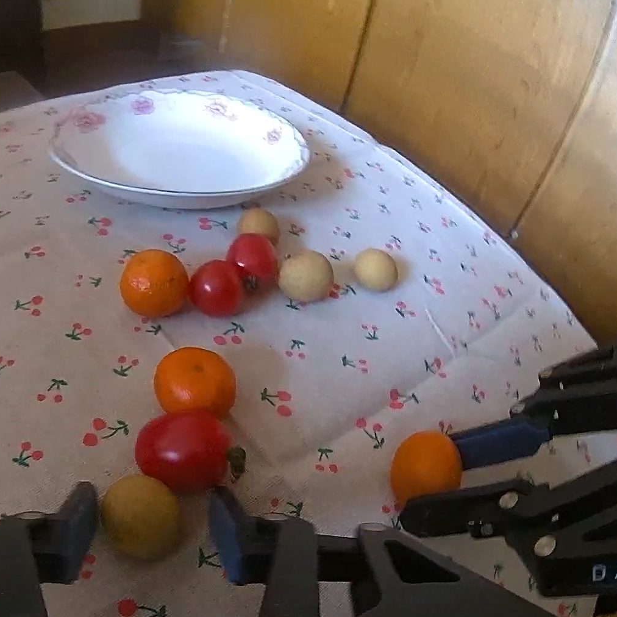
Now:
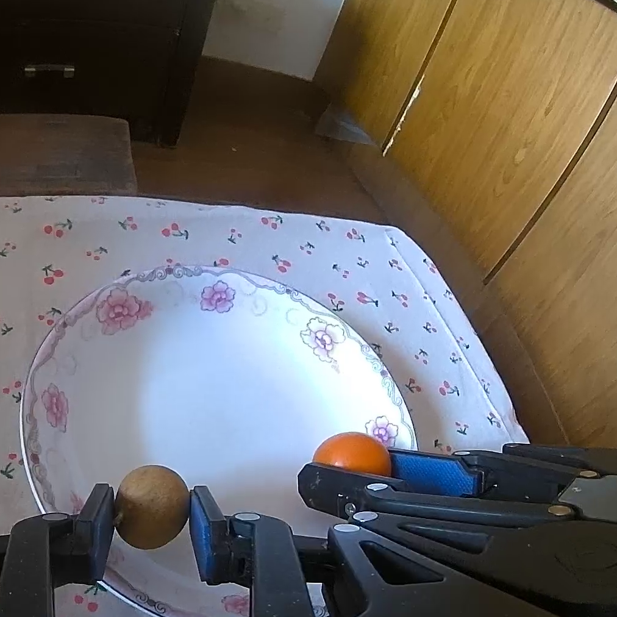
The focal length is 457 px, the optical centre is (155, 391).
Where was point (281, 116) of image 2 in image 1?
[123, 58]
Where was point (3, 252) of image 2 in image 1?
out of view
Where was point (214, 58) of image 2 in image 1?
[52, 30]
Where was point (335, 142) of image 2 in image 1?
[177, 60]
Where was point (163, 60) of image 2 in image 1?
[11, 39]
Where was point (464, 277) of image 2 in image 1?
hidden
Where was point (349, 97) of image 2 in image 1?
[175, 19]
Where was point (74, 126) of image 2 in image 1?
out of view
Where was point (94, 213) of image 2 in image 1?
[24, 114]
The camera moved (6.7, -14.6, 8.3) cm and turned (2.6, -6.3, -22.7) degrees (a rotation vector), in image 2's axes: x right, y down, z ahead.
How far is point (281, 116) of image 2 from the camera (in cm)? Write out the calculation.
Match in image 1: (123, 58)
Lens distortion: too large to triangulate
Depth by eye ~ 112.2 cm
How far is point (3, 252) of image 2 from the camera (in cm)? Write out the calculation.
Match in image 1: out of view, so can't triangulate
Depth by eye ~ 28.2 cm
